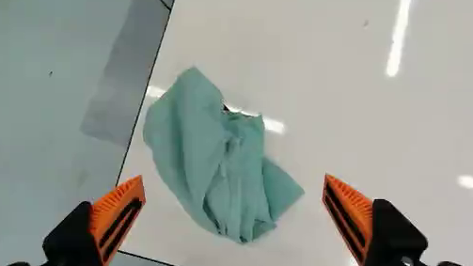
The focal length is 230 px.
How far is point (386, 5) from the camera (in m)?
0.344
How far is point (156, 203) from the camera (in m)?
0.288
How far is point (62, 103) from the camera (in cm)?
113.3
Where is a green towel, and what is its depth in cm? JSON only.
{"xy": [206, 146], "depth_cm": 24.3}
